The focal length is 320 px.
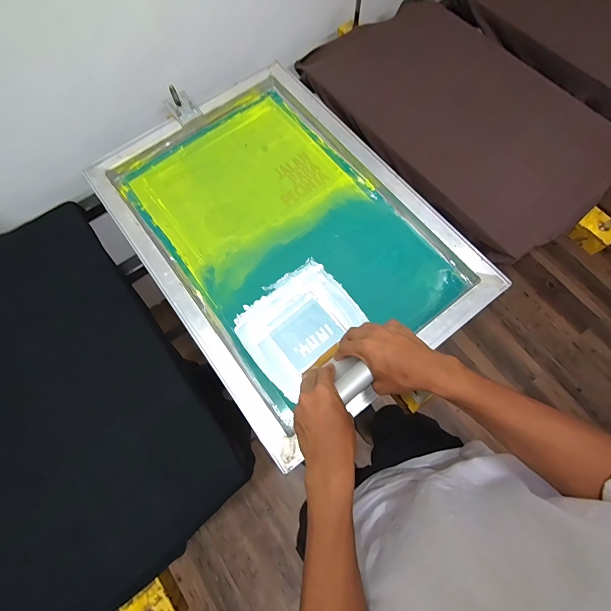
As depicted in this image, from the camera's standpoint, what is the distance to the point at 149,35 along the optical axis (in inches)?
30.71

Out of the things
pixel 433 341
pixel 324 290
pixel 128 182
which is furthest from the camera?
pixel 128 182

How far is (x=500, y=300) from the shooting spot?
1.429 meters

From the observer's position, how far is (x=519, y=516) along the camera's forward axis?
0.289 m

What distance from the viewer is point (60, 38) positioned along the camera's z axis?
0.725m

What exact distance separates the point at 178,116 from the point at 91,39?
0.339 metres

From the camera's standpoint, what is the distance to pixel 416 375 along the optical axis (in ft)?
1.215

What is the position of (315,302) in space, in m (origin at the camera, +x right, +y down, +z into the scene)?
(0.018, -0.005, 0.559)

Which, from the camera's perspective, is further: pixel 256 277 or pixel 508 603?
pixel 256 277

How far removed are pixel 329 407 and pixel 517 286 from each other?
1.461m

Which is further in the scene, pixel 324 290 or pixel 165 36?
pixel 165 36

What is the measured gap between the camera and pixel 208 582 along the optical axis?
3.712 ft

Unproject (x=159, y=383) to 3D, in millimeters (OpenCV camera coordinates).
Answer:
(-257, 138, 573)

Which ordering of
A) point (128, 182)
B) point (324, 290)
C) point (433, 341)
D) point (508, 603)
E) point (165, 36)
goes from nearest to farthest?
point (508, 603) → point (433, 341) → point (324, 290) → point (128, 182) → point (165, 36)

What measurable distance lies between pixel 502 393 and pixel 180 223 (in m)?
0.582

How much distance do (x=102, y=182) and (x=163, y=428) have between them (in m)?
0.473

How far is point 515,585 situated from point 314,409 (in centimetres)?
21.5

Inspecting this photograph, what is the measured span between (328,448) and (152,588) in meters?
0.342

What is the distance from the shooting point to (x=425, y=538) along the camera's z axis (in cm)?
30.8

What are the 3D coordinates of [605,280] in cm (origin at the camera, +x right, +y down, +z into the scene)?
(138.9, -11.6, 150.5)

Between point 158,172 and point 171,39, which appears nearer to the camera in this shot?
point 158,172

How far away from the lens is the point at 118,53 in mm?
786

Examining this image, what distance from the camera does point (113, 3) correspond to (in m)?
0.722
